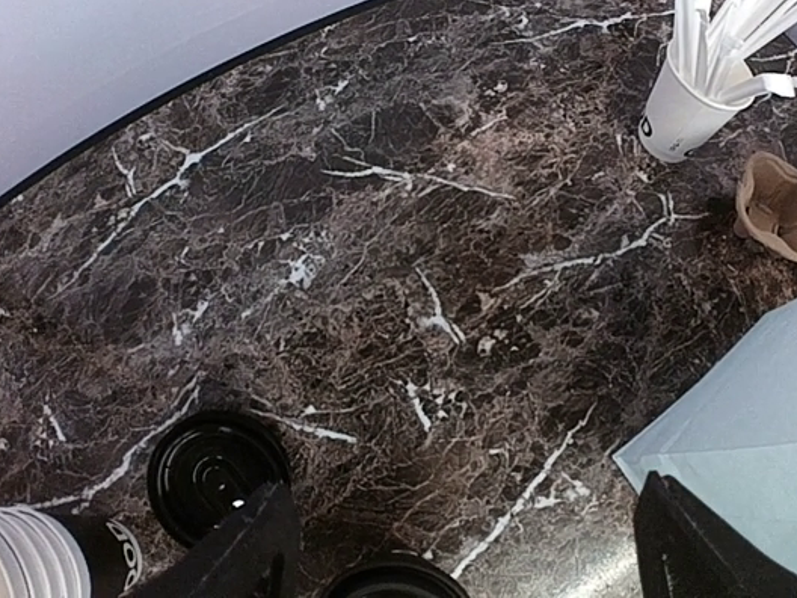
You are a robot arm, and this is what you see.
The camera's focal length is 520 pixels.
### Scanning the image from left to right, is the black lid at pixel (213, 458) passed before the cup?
yes

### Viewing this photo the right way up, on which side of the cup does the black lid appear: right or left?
left

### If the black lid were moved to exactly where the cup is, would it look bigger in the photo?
no

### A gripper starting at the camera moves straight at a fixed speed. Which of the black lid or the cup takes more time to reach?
the cup

